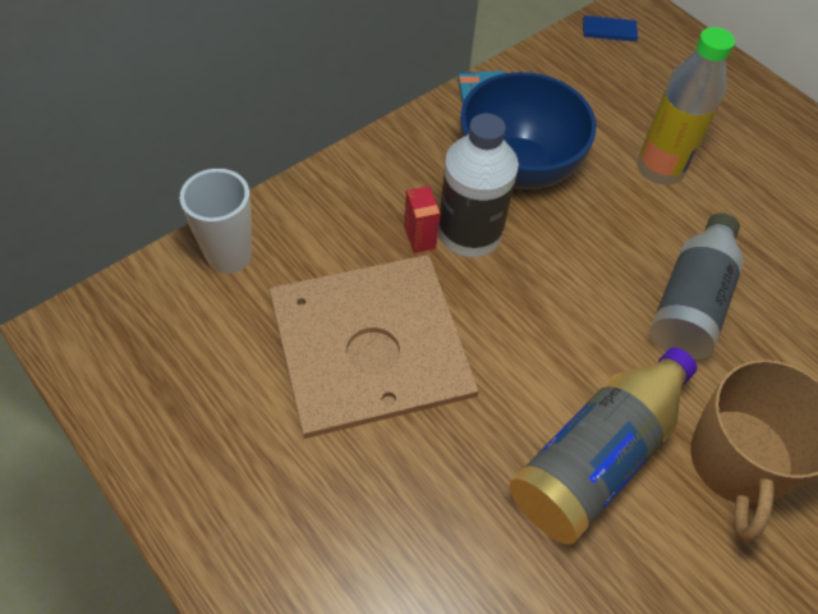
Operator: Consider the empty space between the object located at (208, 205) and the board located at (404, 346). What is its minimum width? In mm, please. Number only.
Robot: 38
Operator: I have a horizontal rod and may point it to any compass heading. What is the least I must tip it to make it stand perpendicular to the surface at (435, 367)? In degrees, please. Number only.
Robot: 90
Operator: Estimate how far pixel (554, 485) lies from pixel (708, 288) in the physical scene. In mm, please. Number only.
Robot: 243
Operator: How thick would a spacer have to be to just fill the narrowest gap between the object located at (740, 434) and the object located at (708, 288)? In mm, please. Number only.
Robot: 42
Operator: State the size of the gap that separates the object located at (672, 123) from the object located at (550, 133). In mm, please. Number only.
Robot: 59
